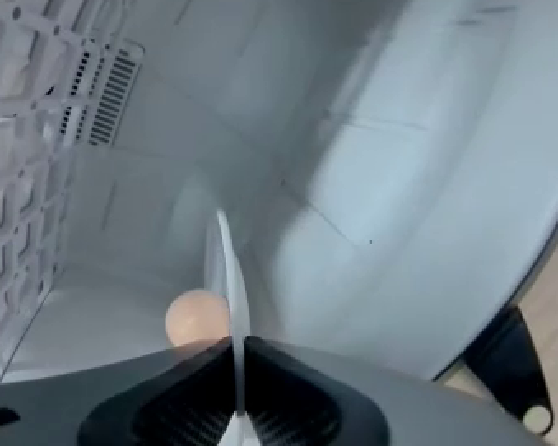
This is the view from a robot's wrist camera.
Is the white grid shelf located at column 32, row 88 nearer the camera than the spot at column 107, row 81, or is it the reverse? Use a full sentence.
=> Of the white grid shelf located at column 32, row 88 and the spot at column 107, row 81, the lower depth value goes to the white grid shelf located at column 32, row 88.
